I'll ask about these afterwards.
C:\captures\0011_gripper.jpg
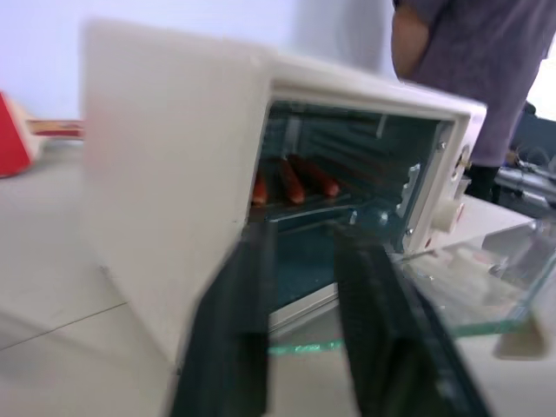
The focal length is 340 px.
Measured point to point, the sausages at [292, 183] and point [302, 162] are 7.6 cm apart.
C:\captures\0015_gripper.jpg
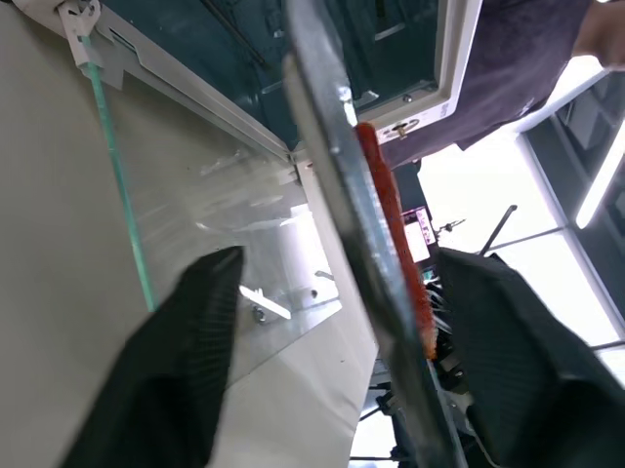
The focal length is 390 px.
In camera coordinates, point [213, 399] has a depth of 7.5 cm.
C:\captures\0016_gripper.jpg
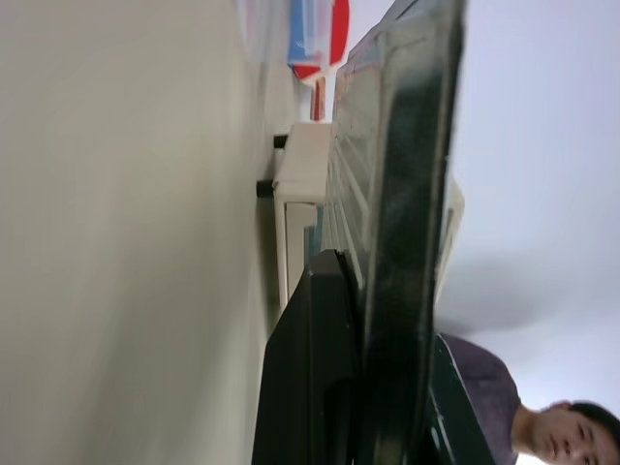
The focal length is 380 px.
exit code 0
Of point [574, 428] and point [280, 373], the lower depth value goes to point [280, 373].
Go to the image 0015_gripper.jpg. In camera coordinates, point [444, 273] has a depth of 9.3 cm.
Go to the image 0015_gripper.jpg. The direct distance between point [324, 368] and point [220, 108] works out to 22.2 cm.
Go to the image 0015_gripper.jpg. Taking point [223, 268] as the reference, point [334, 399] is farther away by 23.2 cm.
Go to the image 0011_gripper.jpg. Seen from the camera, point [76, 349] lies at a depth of 23.2 cm.
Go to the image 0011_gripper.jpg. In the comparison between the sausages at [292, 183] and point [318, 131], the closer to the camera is the sausages at [292, 183].
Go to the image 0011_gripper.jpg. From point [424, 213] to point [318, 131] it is 17.4 cm.
